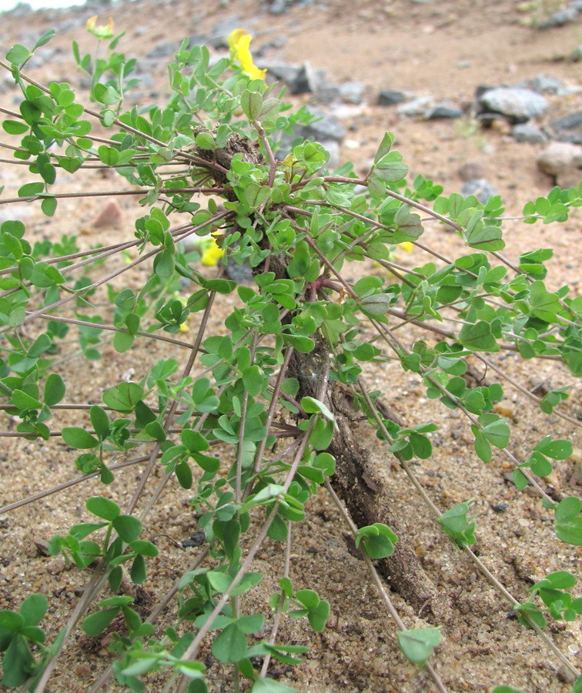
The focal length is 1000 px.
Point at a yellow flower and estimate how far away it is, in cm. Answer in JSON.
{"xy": [244, 53], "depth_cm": 26.9}
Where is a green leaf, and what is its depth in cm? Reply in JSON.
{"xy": [459, 523], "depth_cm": 21.4}
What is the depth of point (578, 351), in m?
0.24
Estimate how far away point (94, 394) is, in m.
0.31
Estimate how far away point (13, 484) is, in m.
0.27
